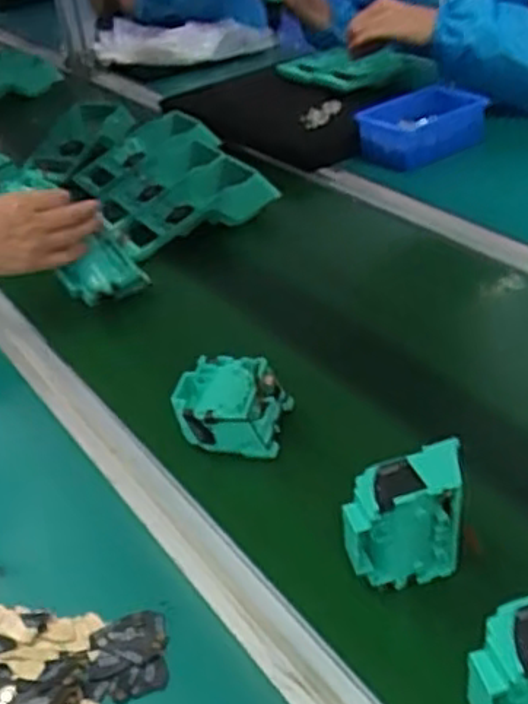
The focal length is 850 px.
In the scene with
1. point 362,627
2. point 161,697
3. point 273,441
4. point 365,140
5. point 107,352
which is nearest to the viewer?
point 161,697

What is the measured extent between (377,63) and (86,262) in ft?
2.215

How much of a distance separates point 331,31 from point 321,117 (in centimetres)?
31.1

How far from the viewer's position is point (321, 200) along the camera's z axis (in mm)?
984

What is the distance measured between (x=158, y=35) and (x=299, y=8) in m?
0.307

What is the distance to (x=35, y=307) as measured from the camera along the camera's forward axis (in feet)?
2.716

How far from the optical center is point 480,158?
1258mm

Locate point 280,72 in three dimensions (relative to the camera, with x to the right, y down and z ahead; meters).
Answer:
(0.025, -0.437, 1.363)

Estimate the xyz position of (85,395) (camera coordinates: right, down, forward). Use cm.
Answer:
(-14.9, 3.6, 70.1)

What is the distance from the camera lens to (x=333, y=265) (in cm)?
92.6

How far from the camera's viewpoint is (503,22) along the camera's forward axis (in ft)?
3.846

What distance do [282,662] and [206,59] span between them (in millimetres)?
1381

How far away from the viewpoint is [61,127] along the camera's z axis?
1309 mm

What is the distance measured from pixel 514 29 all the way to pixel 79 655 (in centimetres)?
101.5

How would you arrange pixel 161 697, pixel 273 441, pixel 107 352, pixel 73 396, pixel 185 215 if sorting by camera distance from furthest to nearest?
pixel 185 215
pixel 107 352
pixel 73 396
pixel 273 441
pixel 161 697

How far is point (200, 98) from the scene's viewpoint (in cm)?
136.3

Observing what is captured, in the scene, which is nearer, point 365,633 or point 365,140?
point 365,633

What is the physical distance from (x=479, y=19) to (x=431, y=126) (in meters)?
0.183

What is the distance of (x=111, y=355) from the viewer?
801 millimetres

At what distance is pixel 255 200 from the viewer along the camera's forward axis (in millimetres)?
986

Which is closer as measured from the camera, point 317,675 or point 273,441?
point 317,675

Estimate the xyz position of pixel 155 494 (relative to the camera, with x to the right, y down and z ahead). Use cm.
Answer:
(-7.8, 10.2, 60.0)
